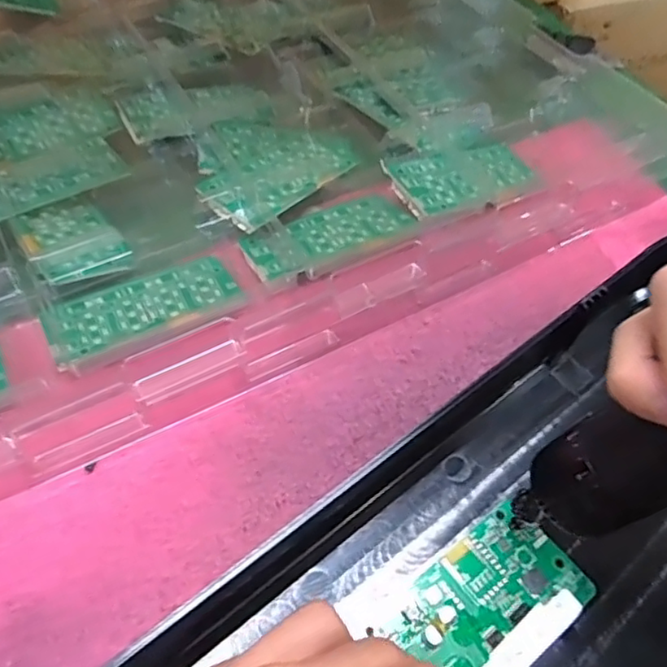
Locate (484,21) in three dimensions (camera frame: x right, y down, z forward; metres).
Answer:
(0.111, -0.230, 0.456)

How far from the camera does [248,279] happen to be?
0.323 m

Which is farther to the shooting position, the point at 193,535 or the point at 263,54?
the point at 263,54

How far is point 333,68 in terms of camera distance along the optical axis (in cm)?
42.5

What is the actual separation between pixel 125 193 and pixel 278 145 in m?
0.096

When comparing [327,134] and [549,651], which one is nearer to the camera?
[549,651]

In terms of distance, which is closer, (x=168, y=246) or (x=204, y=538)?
(x=204, y=538)

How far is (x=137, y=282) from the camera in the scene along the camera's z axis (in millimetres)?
326

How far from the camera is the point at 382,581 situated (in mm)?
247

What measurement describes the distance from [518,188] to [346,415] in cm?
18.3

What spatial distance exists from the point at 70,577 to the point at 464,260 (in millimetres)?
239

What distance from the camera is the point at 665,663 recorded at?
0.780 ft

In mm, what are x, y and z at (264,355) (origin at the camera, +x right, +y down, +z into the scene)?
(-34, 11, 305)

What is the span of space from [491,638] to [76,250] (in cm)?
26.9

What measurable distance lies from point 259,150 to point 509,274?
0.543 feet

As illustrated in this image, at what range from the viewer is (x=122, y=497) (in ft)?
0.867

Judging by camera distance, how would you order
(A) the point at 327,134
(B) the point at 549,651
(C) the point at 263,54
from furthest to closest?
(C) the point at 263,54, (A) the point at 327,134, (B) the point at 549,651

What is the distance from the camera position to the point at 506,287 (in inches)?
13.37

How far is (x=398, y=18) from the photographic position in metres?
0.486

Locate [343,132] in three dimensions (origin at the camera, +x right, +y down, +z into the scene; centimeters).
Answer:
(0.7, -13.0, 40.0)

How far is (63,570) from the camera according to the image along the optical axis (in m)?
0.246

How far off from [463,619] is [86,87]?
0.375 m

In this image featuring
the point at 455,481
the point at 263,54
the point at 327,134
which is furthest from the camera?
the point at 263,54
